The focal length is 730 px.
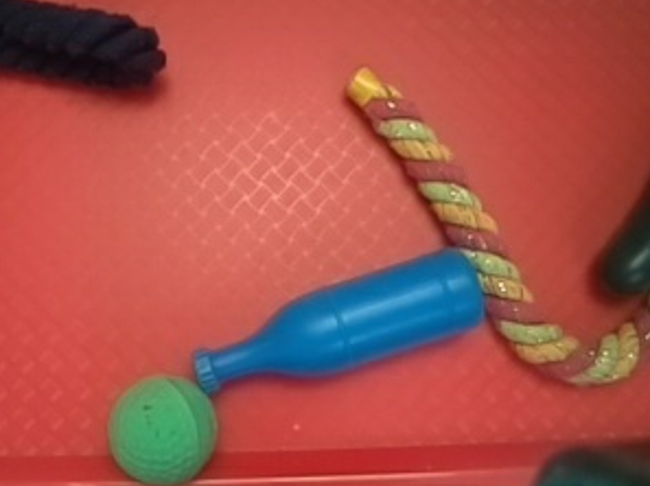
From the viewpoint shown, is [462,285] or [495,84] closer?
[462,285]

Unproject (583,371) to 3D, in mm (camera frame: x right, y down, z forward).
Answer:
(100, 49, 283)

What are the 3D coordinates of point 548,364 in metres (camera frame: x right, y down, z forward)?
(0.087, 0.047, 0.284)

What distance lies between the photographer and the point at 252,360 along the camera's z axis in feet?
0.869

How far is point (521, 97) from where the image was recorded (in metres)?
0.314

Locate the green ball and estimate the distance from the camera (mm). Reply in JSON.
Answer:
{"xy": [163, 430], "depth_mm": 249}

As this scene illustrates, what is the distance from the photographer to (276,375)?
0.285 meters

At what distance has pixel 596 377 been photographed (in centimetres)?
28.3

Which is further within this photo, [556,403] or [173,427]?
[556,403]

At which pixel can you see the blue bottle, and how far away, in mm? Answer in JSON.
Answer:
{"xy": [346, 325], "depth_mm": 263}

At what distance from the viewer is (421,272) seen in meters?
0.270

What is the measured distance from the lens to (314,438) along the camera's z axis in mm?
283

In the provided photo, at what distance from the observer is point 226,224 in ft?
0.960

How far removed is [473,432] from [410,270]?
7.4 cm

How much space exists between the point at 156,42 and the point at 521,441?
21.2cm

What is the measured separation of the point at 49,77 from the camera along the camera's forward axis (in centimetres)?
29.4

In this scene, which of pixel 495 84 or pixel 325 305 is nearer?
pixel 325 305

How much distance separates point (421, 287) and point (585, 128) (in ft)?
0.358

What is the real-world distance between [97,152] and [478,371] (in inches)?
7.03
